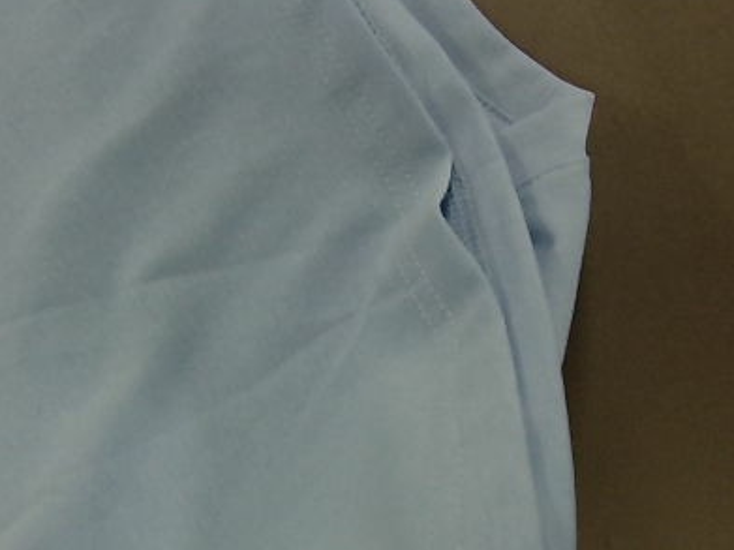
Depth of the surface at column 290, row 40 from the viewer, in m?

0.241 meters or so.

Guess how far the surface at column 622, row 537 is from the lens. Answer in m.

The surface at column 622, row 537 sits about 0.225 meters away.

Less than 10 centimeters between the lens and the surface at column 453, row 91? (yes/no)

no

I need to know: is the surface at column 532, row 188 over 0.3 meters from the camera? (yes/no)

no

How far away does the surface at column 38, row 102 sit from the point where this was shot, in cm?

25.2 centimeters.

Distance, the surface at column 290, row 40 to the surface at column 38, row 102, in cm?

Approximately 7.7 centimeters.

